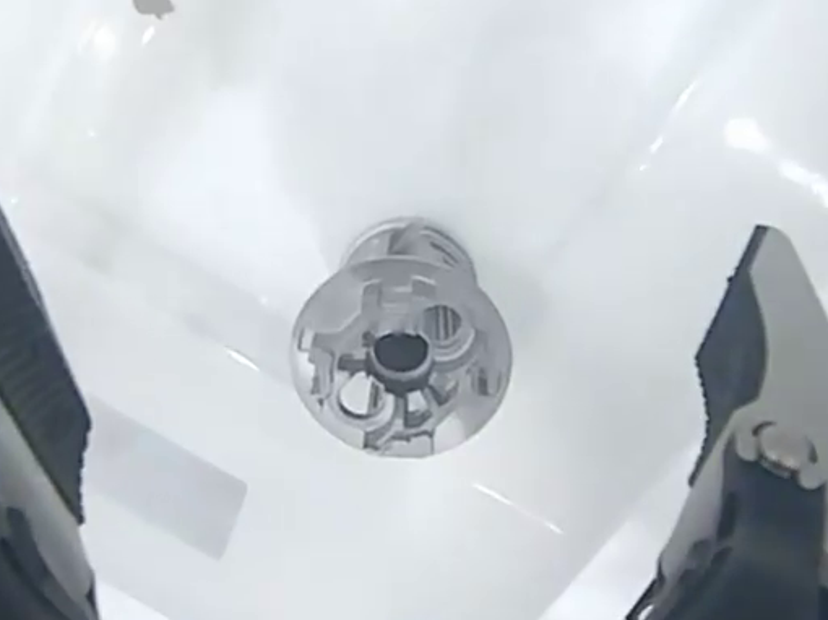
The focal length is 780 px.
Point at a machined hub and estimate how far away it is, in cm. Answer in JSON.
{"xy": [396, 344], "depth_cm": 18.5}
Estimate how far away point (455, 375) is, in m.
0.19
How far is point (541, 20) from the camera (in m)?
0.22
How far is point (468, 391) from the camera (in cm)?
18.6
